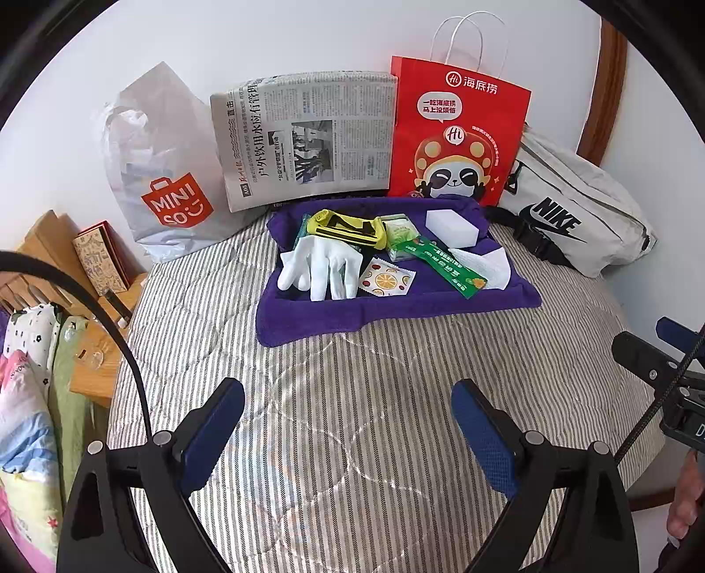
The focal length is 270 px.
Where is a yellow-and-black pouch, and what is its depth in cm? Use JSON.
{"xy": [347, 229], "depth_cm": 35.3}
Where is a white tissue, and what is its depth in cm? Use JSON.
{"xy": [485, 264], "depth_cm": 33.3}
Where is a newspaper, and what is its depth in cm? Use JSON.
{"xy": [303, 137], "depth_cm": 34.3}
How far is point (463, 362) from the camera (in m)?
0.296
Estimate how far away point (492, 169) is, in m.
0.387
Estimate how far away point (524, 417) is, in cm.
24.7
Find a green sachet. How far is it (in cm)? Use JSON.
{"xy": [450, 267], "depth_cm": 33.7}
